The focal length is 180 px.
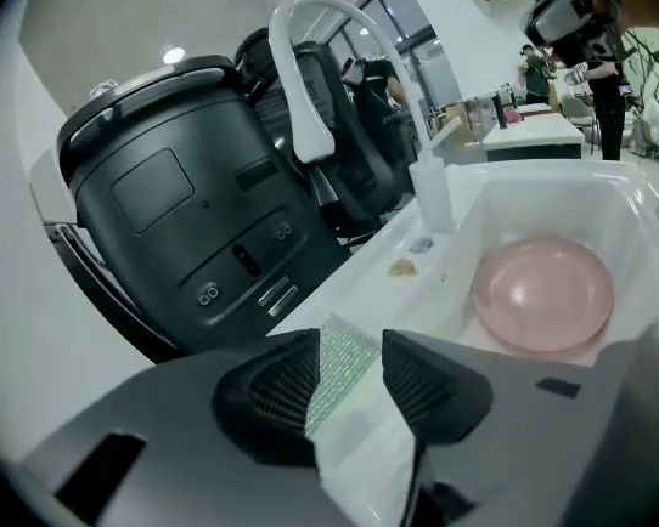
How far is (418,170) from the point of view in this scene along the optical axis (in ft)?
0.728

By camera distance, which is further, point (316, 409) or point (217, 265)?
point (217, 265)

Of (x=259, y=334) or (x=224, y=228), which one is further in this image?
(x=259, y=334)

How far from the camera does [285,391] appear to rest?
0.260ft

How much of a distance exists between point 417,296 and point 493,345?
0.553ft

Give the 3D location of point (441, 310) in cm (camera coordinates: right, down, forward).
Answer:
(16.0, 7.2, 23.4)

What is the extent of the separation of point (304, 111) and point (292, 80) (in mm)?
24

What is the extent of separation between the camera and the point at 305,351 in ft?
0.301

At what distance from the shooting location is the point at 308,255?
0.511 meters

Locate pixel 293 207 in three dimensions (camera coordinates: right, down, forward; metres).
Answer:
(-0.098, -0.150, 0.474)

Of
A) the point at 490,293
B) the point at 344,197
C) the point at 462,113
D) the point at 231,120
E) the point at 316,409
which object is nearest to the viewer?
the point at 316,409

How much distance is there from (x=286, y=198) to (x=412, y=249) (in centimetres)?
34.8

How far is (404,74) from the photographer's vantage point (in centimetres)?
15.6

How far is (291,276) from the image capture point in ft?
1.575

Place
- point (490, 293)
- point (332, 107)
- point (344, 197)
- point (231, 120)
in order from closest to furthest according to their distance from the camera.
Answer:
point (490, 293), point (231, 120), point (332, 107), point (344, 197)

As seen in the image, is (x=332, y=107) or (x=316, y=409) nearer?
(x=316, y=409)

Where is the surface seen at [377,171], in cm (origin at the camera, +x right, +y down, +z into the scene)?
(16.3, -31.9, 57.1)

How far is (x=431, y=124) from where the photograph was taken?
286.5 centimetres

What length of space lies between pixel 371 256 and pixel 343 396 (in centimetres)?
18.3

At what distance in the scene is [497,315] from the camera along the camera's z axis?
23.2 centimetres

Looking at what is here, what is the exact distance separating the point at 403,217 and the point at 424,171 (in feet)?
0.312

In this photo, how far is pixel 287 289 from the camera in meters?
0.475

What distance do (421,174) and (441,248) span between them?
11.3 cm
